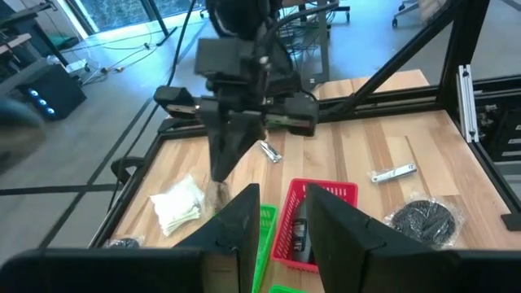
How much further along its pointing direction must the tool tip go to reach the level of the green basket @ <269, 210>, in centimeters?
28.7
